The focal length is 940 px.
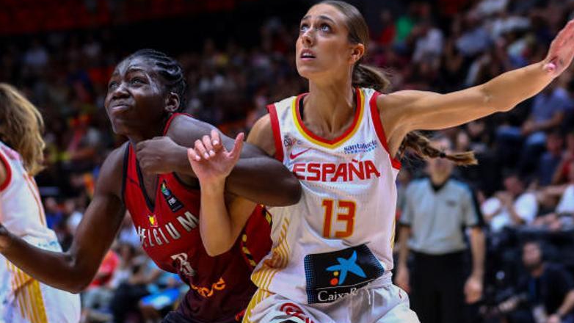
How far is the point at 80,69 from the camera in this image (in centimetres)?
1801

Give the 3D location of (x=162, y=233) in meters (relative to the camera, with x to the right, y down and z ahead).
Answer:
(-0.46, 0.27, 3.48)

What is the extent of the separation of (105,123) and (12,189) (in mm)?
11424

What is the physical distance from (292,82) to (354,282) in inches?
392

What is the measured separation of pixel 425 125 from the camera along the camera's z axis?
11.2 feet

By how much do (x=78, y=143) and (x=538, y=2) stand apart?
24.7ft

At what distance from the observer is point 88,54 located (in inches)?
721

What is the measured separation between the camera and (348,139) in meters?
3.40

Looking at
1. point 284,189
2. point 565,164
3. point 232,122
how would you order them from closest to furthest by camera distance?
point 284,189
point 565,164
point 232,122

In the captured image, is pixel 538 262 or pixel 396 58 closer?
pixel 538 262

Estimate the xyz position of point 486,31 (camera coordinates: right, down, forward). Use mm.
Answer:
(2672, -1737, 12637)

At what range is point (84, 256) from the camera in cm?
376

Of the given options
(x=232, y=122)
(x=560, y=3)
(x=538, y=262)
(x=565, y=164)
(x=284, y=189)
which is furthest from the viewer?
(x=232, y=122)

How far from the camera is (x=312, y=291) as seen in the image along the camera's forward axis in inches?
130

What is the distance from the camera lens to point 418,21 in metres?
14.3

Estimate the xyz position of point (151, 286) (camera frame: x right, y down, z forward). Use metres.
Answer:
(-1.37, 1.26, 9.53)

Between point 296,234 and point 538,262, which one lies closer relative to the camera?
point 296,234

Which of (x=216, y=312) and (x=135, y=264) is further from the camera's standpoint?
(x=135, y=264)

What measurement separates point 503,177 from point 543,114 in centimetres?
91

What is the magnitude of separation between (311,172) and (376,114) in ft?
1.11

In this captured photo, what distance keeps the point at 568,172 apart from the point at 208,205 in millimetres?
7041

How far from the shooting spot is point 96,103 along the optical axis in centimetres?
1686

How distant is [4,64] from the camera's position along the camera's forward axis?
18.9 meters
